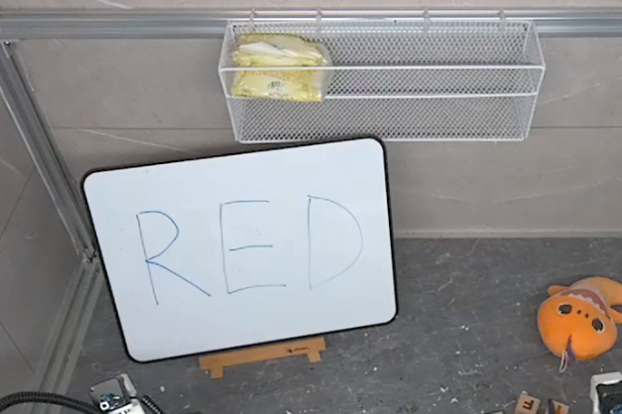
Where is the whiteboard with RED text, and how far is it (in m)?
(201, 255), 0.946 m
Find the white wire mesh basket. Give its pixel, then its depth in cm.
(479, 91), 90.1 cm
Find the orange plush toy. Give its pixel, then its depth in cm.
(580, 321), 100.9 cm
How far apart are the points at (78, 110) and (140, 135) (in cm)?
10.2
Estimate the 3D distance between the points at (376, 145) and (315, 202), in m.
0.120
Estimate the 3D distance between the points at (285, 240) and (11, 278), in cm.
42.0
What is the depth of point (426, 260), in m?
1.208
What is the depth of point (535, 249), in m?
1.226
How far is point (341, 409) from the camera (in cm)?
100.9
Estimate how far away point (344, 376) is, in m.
1.047
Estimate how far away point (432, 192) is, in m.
1.191
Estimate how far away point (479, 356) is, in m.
1.071
